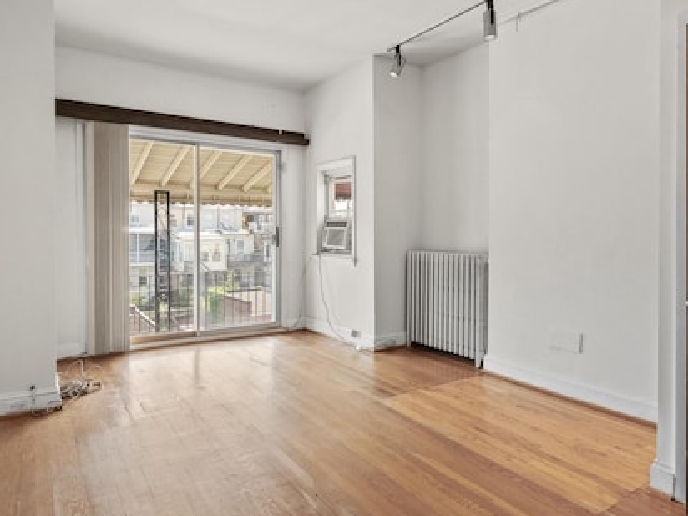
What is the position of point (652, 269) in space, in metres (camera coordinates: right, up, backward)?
(1.90, -0.07, -2.87)

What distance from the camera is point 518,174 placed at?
3.70 meters

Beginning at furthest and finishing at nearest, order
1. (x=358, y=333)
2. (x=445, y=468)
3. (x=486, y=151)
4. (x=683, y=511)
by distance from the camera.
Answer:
(x=358, y=333) > (x=486, y=151) > (x=445, y=468) > (x=683, y=511)

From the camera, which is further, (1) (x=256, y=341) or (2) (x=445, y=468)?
(1) (x=256, y=341)

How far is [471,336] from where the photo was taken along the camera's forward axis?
429cm

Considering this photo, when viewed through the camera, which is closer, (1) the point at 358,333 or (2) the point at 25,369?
(2) the point at 25,369

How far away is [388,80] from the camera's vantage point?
4798 mm

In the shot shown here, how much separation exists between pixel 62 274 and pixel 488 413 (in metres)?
4.02

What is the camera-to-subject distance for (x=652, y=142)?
281 cm

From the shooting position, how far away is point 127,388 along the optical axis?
153 inches

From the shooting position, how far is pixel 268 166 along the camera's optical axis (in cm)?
591

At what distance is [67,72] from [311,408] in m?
3.84

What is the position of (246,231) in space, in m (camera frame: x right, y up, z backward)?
(-1.12, 0.33, -5.82)

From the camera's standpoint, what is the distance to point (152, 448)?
281 cm

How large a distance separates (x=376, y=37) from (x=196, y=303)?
3365 mm

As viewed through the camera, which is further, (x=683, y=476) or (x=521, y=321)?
(x=521, y=321)

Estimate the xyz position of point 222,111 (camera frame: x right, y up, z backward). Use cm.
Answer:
(-132, 164, -544)

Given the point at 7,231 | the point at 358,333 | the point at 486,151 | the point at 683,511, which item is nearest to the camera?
the point at 683,511

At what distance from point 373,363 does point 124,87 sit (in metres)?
3.62

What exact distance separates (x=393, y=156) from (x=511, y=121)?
141 cm

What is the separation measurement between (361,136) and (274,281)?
2.09 meters

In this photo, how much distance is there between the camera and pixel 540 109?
11.5ft

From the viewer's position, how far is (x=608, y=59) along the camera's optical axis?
3.02 meters
